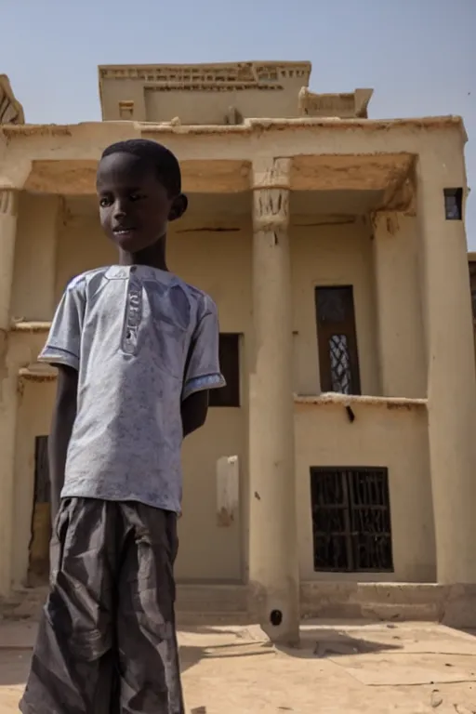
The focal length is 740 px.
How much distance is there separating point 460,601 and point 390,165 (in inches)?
260

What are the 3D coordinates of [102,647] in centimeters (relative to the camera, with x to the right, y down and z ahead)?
(-40, 85, 216)

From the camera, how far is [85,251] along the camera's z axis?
1384cm

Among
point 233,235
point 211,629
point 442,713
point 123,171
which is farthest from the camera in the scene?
point 233,235

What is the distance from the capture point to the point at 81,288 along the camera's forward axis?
2.67m

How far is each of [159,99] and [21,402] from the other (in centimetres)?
751

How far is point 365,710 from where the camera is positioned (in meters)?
5.66

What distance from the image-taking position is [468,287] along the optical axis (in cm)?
1102

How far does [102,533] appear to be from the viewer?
225cm

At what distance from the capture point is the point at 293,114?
49.9 ft

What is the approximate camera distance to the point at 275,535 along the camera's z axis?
375 inches

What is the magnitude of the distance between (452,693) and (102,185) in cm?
549

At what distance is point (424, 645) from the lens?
867 centimetres

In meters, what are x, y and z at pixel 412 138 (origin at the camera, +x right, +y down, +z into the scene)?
(2.70, -3.40, 11.41)

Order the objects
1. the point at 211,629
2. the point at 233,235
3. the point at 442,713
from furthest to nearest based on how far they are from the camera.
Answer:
the point at 233,235 > the point at 211,629 > the point at 442,713

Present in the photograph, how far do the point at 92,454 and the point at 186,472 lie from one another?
424 inches

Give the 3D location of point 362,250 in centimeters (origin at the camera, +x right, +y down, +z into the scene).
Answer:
(232, -199, 1378)

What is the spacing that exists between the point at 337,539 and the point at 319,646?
3.01 m

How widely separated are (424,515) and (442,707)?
5.98m

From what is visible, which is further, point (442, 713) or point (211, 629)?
point (211, 629)

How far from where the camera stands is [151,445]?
2396mm

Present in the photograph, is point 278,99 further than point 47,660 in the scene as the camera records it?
Yes

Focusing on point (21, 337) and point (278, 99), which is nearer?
point (21, 337)
